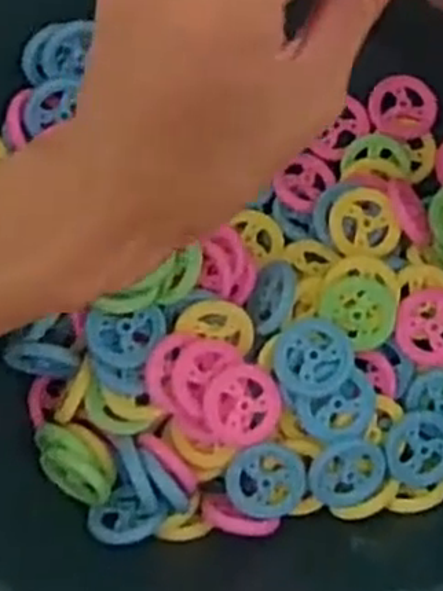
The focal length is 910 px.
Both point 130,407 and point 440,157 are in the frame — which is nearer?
point 130,407

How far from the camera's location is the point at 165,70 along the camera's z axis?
0.22 meters

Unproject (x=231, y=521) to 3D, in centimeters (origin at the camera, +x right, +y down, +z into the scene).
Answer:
(0.4, 8.6, 35.5)

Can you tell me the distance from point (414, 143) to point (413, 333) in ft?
0.30

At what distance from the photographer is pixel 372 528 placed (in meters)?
0.36

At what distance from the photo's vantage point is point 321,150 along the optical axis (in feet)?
1.28

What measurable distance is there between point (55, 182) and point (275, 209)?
14.7 cm

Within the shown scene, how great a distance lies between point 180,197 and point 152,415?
137 mm

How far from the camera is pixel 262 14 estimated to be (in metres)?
0.21

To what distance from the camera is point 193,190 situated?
229 mm

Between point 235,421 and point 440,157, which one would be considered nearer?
point 235,421

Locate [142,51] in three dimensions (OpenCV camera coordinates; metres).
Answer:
(-0.019, -0.059, 0.220)

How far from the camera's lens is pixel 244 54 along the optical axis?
0.703ft

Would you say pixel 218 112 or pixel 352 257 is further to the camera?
pixel 352 257

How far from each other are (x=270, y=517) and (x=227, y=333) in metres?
0.07

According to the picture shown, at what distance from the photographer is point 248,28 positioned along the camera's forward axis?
0.690 feet

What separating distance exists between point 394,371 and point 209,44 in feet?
0.60

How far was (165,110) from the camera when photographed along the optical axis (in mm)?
223

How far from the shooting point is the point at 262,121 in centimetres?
22.8

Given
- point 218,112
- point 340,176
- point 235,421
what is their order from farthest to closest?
point 340,176
point 235,421
point 218,112

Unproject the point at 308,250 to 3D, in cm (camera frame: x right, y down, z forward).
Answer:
(3.6, -1.8, 37.1)

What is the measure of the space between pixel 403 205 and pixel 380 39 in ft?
0.28

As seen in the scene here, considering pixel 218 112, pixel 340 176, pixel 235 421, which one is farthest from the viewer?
pixel 340 176
